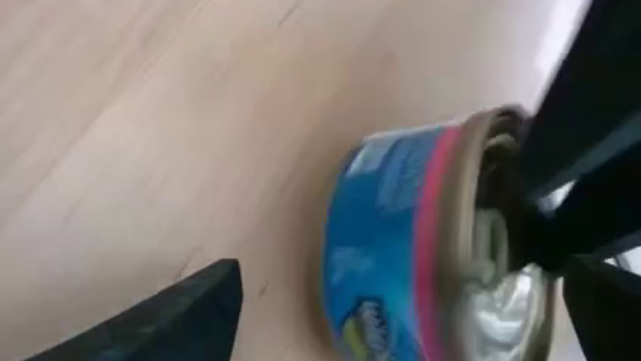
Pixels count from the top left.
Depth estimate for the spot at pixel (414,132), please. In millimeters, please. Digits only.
143
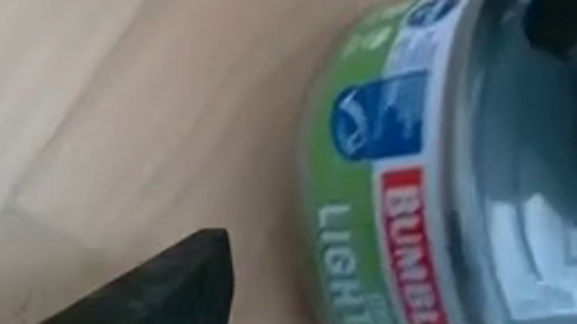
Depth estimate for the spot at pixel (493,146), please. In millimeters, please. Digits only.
116
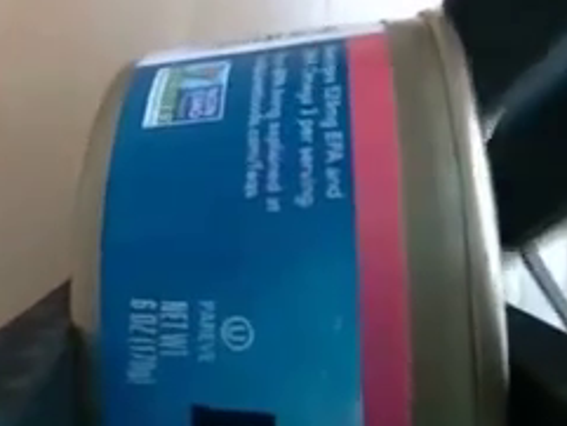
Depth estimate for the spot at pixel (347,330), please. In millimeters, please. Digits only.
78
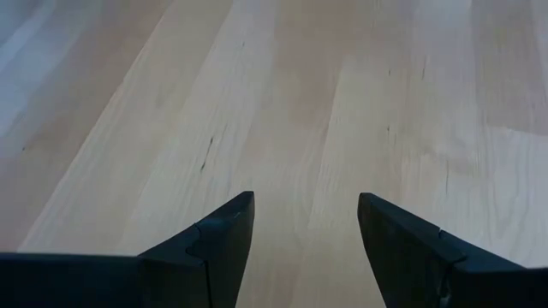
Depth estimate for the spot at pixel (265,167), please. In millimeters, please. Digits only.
156
